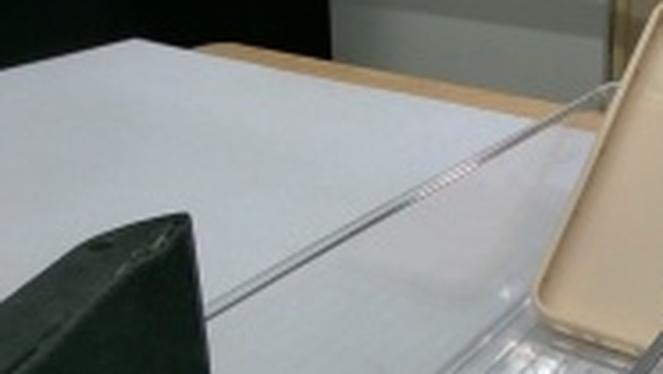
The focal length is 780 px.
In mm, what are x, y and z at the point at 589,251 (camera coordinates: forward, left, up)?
(289, -100, -25)

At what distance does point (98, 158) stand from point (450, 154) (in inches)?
8.43

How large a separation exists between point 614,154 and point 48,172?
1.100ft

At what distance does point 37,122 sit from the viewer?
0.588 meters

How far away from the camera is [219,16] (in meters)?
1.774

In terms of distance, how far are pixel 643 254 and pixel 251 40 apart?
59.64 inches

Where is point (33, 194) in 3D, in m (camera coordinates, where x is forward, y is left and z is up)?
(0.466, 0.158, -0.004)

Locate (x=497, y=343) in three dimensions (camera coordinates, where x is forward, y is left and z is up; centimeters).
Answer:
(28.1, -6.2, -5.8)

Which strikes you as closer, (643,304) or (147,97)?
(643,304)

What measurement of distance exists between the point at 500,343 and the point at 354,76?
1.530ft

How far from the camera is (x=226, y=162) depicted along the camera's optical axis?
48.6 centimetres

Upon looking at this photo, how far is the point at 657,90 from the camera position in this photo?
317 mm

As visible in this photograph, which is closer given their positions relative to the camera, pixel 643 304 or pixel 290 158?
pixel 643 304

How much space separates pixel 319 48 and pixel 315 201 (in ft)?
4.386

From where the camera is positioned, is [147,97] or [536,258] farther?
[147,97]

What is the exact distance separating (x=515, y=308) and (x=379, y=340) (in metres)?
0.079

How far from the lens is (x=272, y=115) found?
1.838ft

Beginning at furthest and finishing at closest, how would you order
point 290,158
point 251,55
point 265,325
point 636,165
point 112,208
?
point 251,55 > point 290,158 > point 112,208 > point 636,165 > point 265,325

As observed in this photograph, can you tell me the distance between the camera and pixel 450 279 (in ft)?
0.880

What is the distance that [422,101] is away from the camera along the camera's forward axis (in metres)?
0.560

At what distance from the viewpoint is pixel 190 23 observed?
174.2cm

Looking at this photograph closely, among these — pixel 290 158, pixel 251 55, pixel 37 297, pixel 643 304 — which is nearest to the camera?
pixel 37 297

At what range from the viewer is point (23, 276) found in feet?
1.241
